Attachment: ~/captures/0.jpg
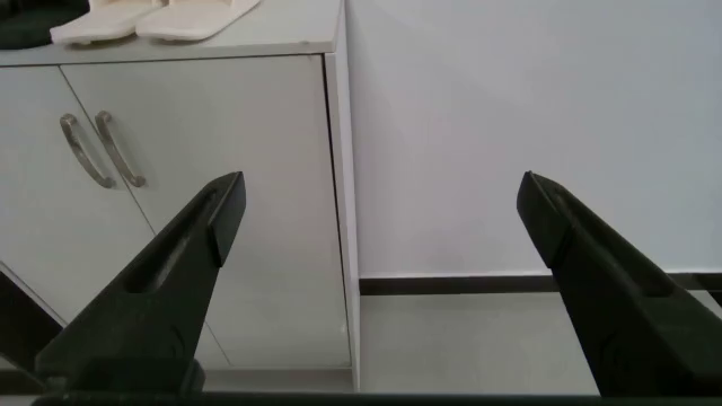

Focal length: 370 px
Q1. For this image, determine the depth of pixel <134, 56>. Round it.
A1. Around 31cm.

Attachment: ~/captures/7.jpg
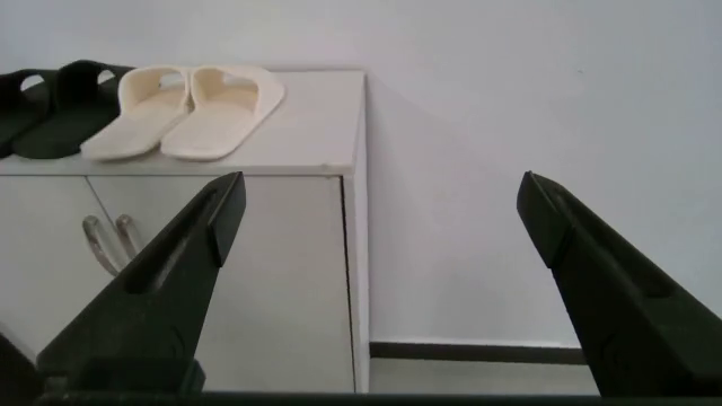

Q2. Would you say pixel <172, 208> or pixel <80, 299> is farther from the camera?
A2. I'd go with pixel <80, 299>.

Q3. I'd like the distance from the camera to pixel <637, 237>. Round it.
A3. The depth is 60cm.

